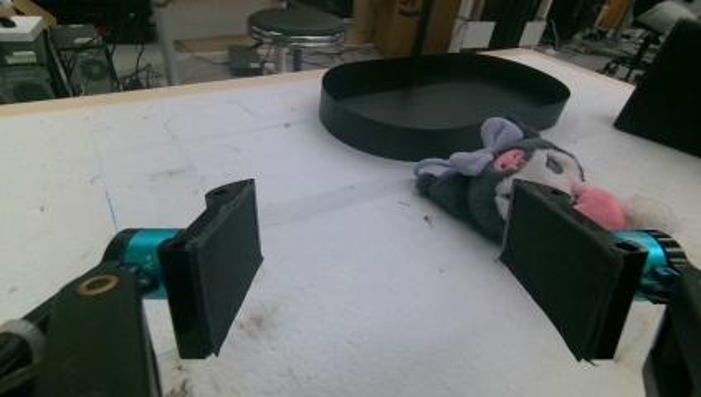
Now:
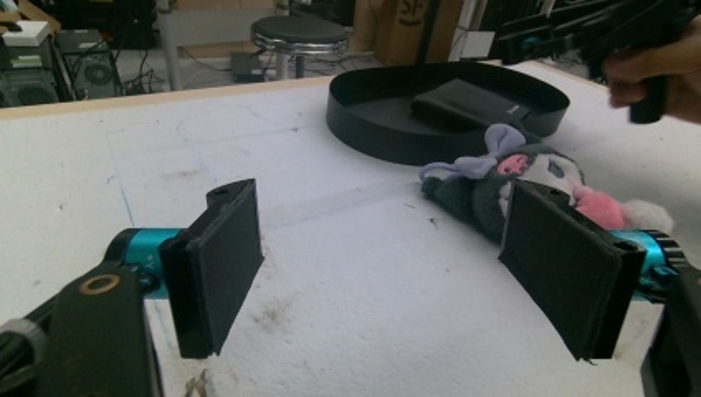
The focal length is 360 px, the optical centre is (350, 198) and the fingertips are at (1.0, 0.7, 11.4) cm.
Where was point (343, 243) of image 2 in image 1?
[333, 244]
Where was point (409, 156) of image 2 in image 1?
[403, 151]
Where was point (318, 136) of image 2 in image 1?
[310, 132]
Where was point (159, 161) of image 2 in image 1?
[146, 159]
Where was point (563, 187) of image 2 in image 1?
[562, 184]
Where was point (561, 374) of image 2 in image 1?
[558, 380]
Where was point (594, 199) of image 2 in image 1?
[594, 196]
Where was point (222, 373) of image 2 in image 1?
[203, 383]
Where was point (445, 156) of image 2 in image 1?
[440, 151]
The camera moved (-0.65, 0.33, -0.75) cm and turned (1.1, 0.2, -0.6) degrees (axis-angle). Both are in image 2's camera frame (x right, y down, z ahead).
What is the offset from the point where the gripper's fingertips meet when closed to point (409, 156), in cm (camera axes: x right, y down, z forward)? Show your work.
In image 1: (403, 151)
Lens distortion: small
With the camera's turn undone = (403, 151) rotated by (-1.1, -0.2, 0.6) degrees = (402, 159)
Shift in x = 402 - 409 = -7 px, too small to triangulate
Depth by eye: about 29.4 cm
Right of the camera = (x - centre x) * depth / focal length = (409 - 350) * 29.4 / 360 = 4.8 cm
Down from the camera = (y - centre y) * depth / focal length = (156 - 198) * 29.4 / 360 = -3.4 cm
Offset = (right, down, depth) - fingertips = (4.8, -3.4, 29.4) - (1.0, 0.7, 11.4) = (3.8, -4.1, 18.0) cm
Would the fingertips close on that exact spot? no
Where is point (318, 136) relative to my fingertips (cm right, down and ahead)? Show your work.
In image 1: (310, 132)
Lens distortion: small
With the camera's turn undone = (310, 132) rotated by (-1.1, -0.2, 0.6) degrees = (310, 139)
Shift in x = 310 - 318 = -8 px, too small to triangulate
Depth by eye: about 32.2 cm
Right of the camera = (x - centre x) * depth / focal length = (318 - 350) * 32.2 / 360 = -2.9 cm
Down from the camera = (y - centre y) * depth / focal length = (136 - 198) * 32.2 / 360 = -5.5 cm
Offset = (right, down, depth) - fingertips = (-2.9, -5.5, 32.2) - (1.0, 0.7, 11.4) = (-3.9, -6.2, 20.8) cm
Would the fingertips close on that exact spot? no
